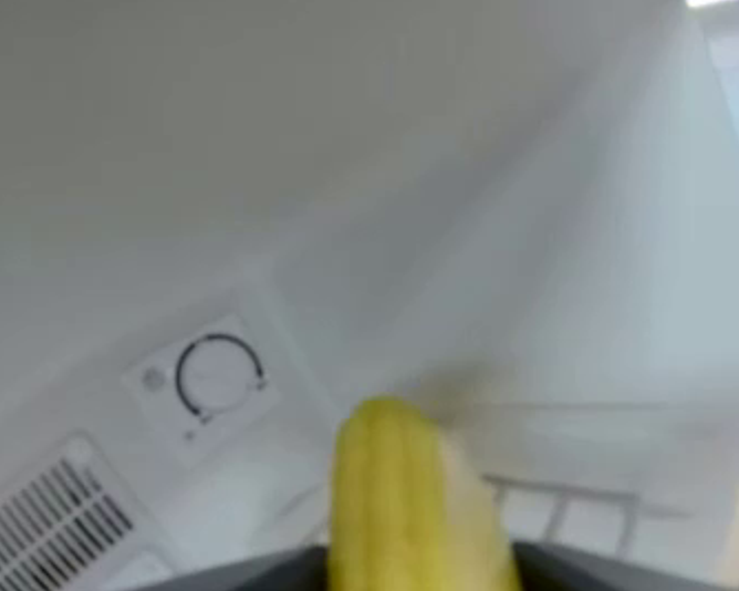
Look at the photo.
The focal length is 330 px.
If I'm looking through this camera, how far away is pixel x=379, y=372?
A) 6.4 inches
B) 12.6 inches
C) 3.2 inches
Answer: A
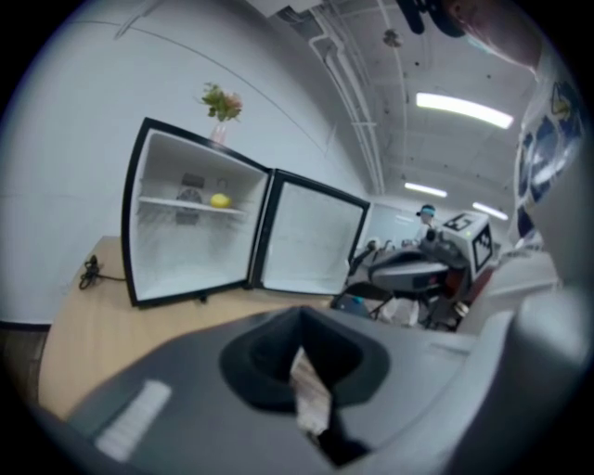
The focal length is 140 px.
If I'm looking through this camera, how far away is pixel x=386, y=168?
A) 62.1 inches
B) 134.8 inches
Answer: B
